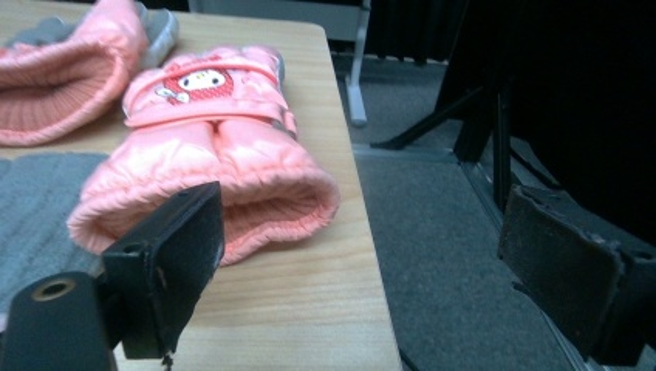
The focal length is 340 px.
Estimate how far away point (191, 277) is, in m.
0.075
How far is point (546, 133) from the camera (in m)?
1.171
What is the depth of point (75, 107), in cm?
19.4
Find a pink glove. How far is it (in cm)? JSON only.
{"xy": [211, 118], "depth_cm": 14.4}
